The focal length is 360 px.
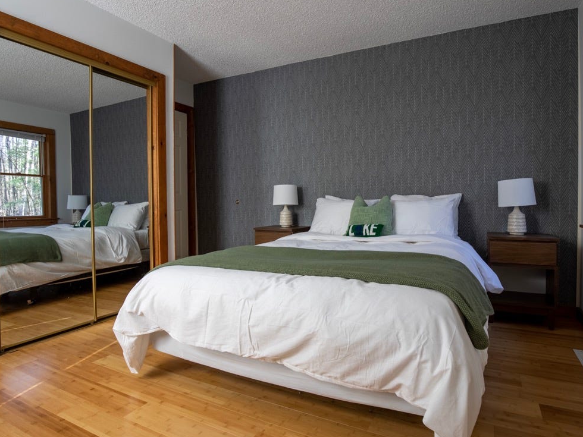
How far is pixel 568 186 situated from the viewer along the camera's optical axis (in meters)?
2.83

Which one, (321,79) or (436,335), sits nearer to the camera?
(436,335)

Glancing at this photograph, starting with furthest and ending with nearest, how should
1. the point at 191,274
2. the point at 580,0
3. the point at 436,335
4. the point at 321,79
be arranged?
1. the point at 321,79
2. the point at 580,0
3. the point at 191,274
4. the point at 436,335

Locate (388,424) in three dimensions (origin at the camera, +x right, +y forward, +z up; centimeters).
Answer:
(41, 153, -86)

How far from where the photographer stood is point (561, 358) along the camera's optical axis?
6.85ft

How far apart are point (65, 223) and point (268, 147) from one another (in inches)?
84.8

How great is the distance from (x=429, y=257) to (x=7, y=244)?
261 centimetres

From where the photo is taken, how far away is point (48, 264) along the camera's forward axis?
273 cm

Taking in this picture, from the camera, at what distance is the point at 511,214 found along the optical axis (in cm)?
281

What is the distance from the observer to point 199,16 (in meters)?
3.03

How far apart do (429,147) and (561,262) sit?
4.78 ft

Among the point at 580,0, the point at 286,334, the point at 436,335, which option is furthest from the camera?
the point at 580,0

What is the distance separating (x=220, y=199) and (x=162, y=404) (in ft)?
9.97

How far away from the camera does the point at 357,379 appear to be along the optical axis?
136cm

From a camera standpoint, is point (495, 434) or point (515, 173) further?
point (515, 173)

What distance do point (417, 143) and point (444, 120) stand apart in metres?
0.31

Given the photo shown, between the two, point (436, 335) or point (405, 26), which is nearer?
point (436, 335)

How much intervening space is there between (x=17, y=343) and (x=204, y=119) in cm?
304

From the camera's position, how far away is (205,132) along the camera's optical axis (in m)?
4.63

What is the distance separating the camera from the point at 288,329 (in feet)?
4.86

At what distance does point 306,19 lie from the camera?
304cm

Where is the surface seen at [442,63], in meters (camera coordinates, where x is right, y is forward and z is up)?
(1.39, 3.24, 1.43)

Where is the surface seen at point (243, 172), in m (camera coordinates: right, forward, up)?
(-0.57, 4.40, 0.56)
